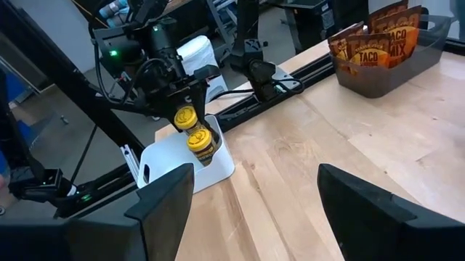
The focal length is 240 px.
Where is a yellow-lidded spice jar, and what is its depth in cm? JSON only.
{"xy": [200, 142], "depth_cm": 44.5}
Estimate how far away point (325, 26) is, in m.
2.003
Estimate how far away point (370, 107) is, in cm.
47.6
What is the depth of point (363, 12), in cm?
222.9
